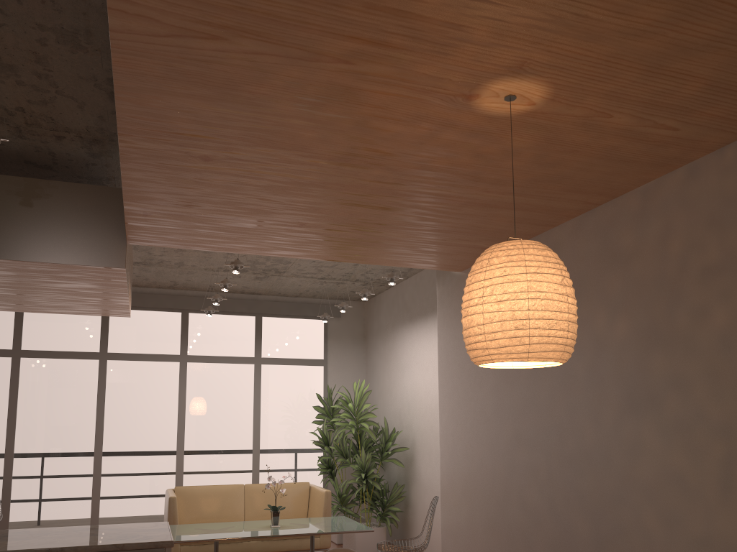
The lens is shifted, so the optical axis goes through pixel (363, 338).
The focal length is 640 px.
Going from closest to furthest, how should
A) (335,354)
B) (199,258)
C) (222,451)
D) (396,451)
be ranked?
1. (199,258)
2. (396,451)
3. (222,451)
4. (335,354)

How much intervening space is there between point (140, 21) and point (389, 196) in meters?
1.75

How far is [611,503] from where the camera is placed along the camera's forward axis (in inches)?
136

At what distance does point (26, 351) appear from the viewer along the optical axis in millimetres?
8074

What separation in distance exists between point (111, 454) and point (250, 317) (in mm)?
2598

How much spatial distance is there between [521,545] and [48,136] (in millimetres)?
4106

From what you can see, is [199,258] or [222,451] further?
[222,451]

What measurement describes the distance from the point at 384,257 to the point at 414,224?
82 cm

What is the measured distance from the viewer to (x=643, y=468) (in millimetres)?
3255

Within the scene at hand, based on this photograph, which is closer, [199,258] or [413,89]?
[413,89]

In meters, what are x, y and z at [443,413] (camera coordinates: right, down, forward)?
(0.68, 0.65, 5.43)

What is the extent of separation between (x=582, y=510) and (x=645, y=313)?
1213mm

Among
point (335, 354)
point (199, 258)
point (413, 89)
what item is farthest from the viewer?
point (335, 354)

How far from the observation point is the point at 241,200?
3559mm

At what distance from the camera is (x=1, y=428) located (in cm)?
788

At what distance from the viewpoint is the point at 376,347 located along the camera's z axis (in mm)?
9138

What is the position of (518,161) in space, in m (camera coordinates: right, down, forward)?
(0.74, -0.84, 3.03)

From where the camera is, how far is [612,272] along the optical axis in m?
3.53

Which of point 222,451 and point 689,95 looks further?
point 222,451

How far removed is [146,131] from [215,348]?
20.8ft

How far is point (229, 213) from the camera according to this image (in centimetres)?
378

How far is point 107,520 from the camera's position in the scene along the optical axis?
8134mm

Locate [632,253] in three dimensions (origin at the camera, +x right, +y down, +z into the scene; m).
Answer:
(1.43, -0.45, 3.39)
